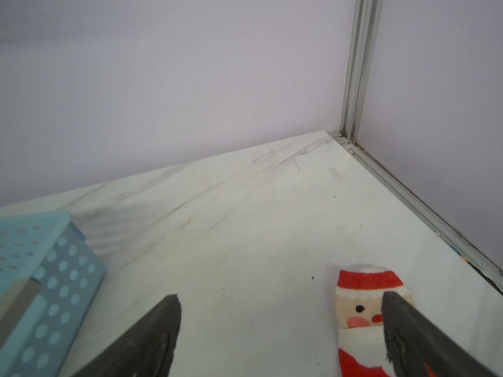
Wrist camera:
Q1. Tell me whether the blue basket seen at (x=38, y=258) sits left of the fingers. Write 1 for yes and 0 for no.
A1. 1

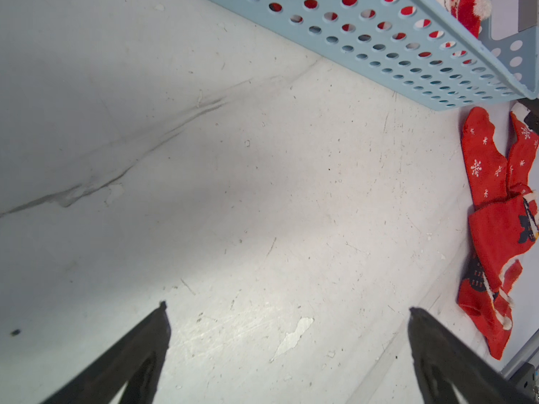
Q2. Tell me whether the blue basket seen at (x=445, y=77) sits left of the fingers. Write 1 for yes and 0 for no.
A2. 0

